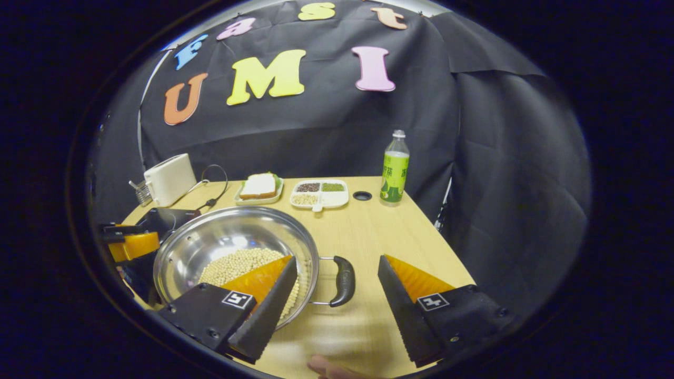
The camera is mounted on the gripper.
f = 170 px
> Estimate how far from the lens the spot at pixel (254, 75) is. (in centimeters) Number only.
51.0
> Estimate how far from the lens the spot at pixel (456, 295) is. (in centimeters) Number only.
6.1
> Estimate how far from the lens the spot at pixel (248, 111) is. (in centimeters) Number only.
58.3
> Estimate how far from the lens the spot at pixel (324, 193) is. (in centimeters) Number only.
47.7
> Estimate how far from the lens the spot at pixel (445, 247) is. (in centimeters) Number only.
27.6
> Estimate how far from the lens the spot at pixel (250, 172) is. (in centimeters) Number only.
70.1
